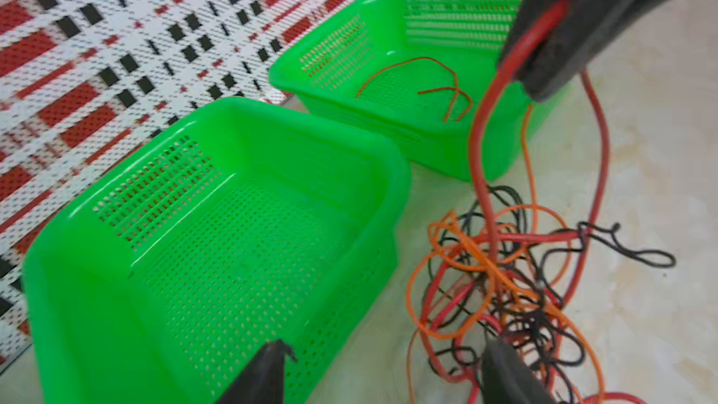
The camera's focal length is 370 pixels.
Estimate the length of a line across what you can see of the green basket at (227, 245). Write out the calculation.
True span ~ 28.7 cm
Opposite edges: (35, 346), (404, 204)
Span in the image = sqrt((404 - 35)**2 + (346 - 204)**2) = 395 px
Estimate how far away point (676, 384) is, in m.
0.211
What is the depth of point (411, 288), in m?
0.309
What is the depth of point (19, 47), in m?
0.423
